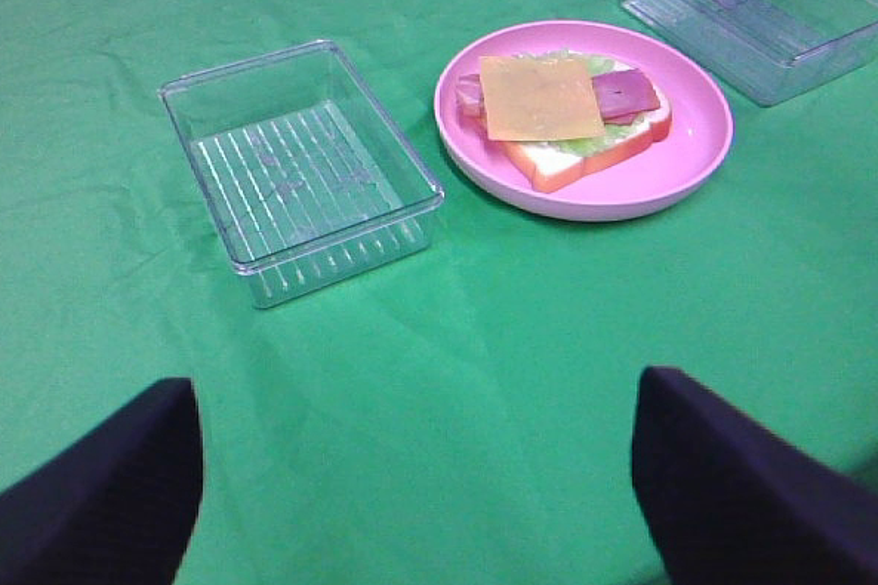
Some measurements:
(1) How far would the fingers have to move in a straight line to touch the cheese at (x=539, y=99)?
Solution: 0.435m.
(2) side-to-side offset of the plate at (x=647, y=182) from fingertips
Solution: Right 0.169m.
(3) the depth at the plate at (x=647, y=182)?
Solution: 0.511m.
